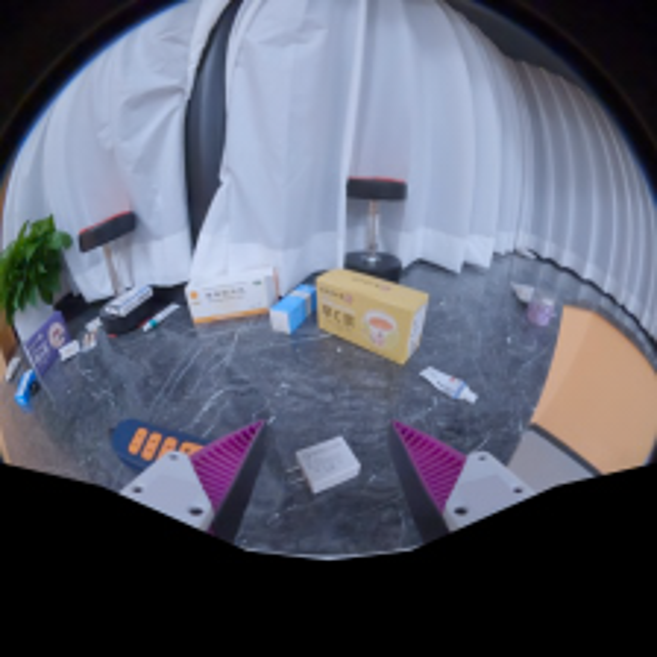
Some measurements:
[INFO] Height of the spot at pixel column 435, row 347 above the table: 0.0in
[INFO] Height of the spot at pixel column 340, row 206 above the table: 7.8in
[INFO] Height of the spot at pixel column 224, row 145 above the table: 14.2in
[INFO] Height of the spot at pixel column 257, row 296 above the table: 1.6in
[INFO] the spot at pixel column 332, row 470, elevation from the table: 1.1in
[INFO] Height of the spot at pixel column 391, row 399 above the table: 0.0in
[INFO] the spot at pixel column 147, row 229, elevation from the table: 8.2in
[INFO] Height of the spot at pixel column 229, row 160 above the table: 12.7in
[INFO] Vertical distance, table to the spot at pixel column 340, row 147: 13.3in
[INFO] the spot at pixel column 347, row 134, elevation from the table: 14.6in
